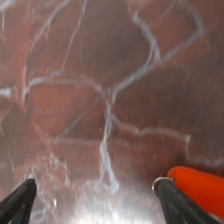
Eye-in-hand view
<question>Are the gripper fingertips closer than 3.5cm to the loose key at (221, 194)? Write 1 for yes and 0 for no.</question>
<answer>0</answer>
